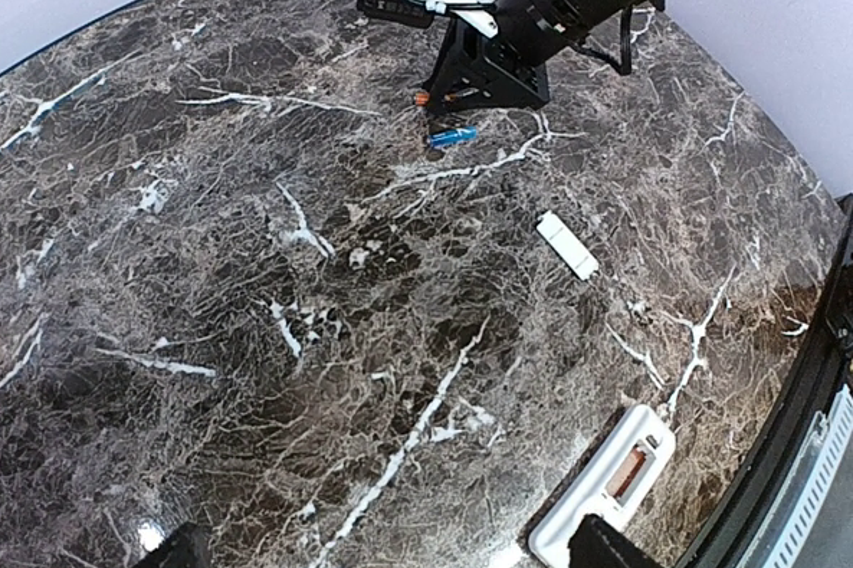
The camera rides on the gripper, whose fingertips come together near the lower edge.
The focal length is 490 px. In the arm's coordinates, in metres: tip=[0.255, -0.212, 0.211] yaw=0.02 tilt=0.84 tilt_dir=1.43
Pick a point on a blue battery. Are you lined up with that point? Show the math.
Blue battery: at (442, 140)
Where the gripper would land, going straight down: (333, 511)
Offset right in the picture ~ 0.080 m
Offset up in the picture ~ 0.272 m
Picture right, in the arm's axes = (cos(yaw), sin(yaw)) = (cos(0.02), sin(0.02)) = (1.000, 0.020)
Picture up, in the arm's axes = (-sin(yaw), cos(yaw)) = (-0.020, 1.000)
Move = offset right * picture right + offset up * picture up = 0.080 * (1.000, 0.020) + 0.272 * (-0.020, 1.000) = (0.075, 0.274) m
Target = tip + move = (0.255, -0.212) + (0.075, 0.274) = (0.330, 0.062) m
Length of the move = sqrt(0.075**2 + 0.274**2) = 0.284 m
Lined up (within 0.02 m)? 0.284 >= 0.02, so no
